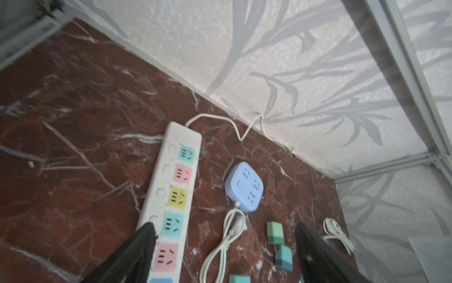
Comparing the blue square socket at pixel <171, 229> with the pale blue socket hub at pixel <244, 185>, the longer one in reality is the pale blue socket hub.
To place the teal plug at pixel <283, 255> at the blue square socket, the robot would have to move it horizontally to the left in the image.
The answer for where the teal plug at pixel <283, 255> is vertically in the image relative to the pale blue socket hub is down.
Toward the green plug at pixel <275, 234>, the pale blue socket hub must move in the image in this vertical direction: down.
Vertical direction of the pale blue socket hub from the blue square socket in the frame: up
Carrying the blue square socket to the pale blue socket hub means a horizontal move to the right in the frame.
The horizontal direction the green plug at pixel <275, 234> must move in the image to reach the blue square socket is left.
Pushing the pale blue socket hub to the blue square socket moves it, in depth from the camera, closer
